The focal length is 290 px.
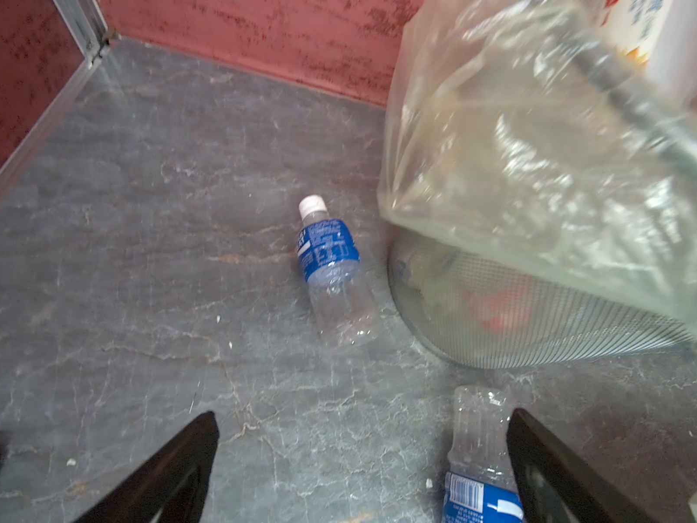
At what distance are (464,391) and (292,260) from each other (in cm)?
24.1

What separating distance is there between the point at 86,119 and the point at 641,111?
1.703ft

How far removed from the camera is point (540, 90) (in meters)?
0.107

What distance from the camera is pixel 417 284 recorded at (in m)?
0.321

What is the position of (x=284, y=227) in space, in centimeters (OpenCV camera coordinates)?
(-7.8, -4.0, 36.7)

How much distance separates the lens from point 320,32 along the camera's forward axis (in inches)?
17.08

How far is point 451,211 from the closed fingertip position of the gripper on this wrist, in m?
0.094

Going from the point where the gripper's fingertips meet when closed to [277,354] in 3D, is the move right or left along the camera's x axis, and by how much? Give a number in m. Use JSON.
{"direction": "left", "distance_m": 0.077}

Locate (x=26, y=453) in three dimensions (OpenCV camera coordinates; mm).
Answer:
(-251, 141, 242)

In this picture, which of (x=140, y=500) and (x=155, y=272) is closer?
(x=140, y=500)

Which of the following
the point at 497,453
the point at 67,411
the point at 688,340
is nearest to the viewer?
the point at 688,340

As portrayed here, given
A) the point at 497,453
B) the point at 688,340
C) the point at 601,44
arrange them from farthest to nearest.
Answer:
the point at 497,453 > the point at 688,340 > the point at 601,44

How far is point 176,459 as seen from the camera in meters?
0.076

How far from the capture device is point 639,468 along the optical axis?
327 mm

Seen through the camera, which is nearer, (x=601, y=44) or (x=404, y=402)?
(x=601, y=44)

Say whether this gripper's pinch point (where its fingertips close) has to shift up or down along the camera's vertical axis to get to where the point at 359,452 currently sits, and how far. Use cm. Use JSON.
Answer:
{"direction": "down", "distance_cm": 12.2}

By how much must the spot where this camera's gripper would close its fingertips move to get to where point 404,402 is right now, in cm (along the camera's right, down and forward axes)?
(5.5, 9.0, 21.3)

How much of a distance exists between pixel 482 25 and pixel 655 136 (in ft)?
0.262

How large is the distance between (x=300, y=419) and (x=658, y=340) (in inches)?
10.72

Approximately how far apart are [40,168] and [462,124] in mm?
445

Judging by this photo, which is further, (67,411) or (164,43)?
(164,43)

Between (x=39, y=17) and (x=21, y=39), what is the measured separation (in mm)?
42

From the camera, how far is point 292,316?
32.4cm

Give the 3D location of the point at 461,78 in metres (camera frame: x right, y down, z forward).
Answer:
(0.050, -0.076, 0.127)

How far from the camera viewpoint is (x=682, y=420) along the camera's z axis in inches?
14.31

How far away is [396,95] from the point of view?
6.40 inches

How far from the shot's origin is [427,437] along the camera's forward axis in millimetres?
299
